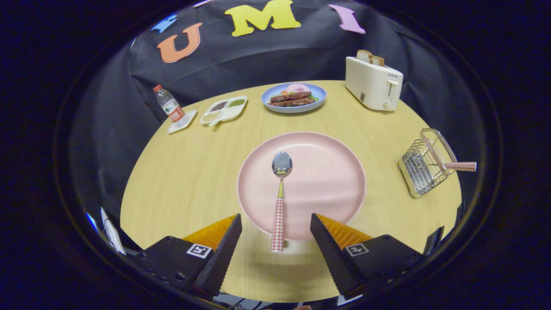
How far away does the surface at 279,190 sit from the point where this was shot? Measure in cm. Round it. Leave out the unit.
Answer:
21
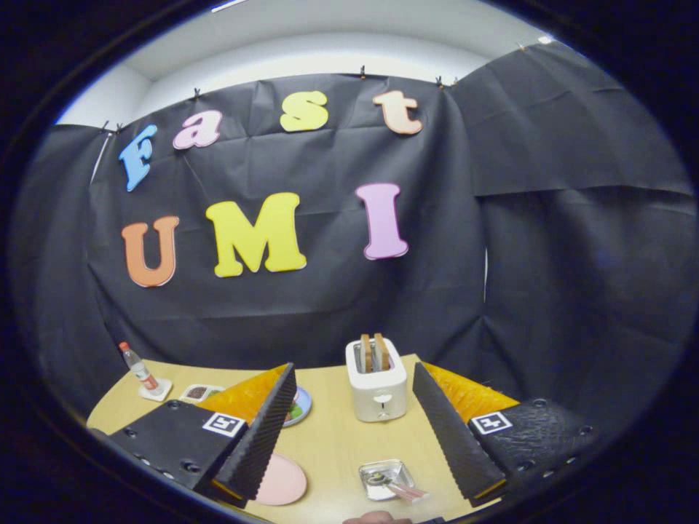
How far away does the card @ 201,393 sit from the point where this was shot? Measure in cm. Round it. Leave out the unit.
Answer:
46
